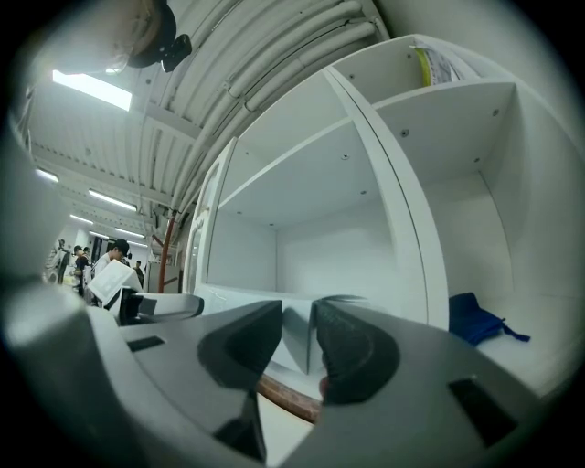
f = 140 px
### Is the point at (222,273) at a shallower depth than the point at (177,315)? Answer yes or no.
No

### Is the point at (369,247) at a shallower depth than the point at (300,254)? Answer yes or no.
Yes

### Is the point at (415,288) at a shallower depth than the point at (345,194)? Answer yes or no.
Yes

### Please tell me the depth of the point at (307,194) as seen from the camera. Measure in cm. No need to be exact. Just the number.
31

### What is the direct line distance between the point at (415,288) and the point at (307,194)? Measure in cm. No need to be exact. Just the number.
27

### Any idea how far the point at (177,315) is from the point at (300,254)? Measure in cm. No need to be exact. Just the number.
36

